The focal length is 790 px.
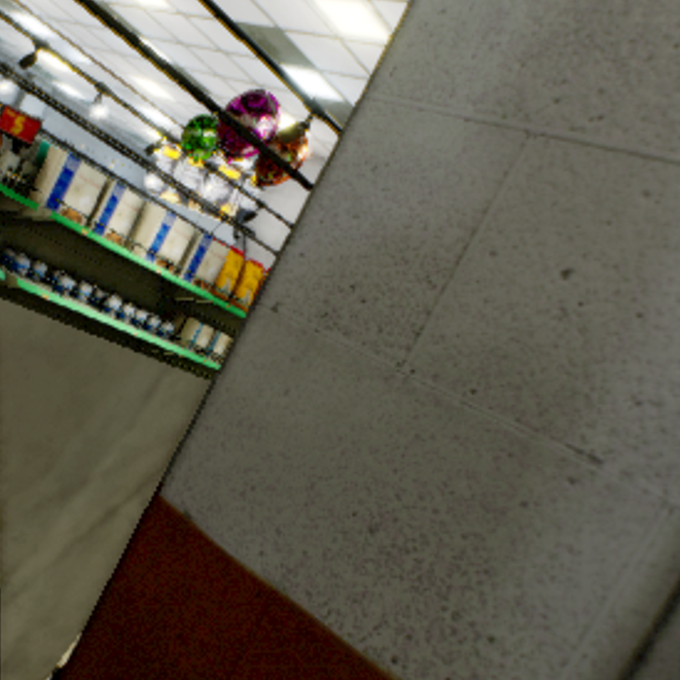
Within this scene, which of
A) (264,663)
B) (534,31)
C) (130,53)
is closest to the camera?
(264,663)

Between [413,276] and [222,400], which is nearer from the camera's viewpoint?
[413,276]

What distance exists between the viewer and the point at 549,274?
946 millimetres

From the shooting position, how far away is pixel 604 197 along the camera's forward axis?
0.94 m

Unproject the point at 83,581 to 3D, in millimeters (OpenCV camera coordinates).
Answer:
(-673, 639, 1956)

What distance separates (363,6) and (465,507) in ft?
25.8

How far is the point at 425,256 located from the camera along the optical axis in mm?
1025

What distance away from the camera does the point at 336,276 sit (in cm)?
108

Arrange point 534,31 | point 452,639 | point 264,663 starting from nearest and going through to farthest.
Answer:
1. point 452,639
2. point 264,663
3. point 534,31

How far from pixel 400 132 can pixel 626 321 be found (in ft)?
1.27

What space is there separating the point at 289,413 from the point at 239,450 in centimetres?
9

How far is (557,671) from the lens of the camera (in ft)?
2.69

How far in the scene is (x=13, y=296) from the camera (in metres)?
6.49

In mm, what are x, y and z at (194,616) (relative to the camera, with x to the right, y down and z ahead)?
(-196, 375, 1028)

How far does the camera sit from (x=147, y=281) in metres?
7.63

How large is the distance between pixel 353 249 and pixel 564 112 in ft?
0.92

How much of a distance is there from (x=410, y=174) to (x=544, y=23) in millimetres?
221

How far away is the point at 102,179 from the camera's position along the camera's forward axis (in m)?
6.41

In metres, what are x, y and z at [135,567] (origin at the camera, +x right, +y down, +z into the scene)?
(-0.30, 0.33, 1.10)

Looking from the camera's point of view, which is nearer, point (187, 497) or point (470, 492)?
point (470, 492)

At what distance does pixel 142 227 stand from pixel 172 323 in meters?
1.12

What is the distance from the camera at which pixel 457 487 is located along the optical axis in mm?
920

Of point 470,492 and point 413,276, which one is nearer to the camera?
point 470,492
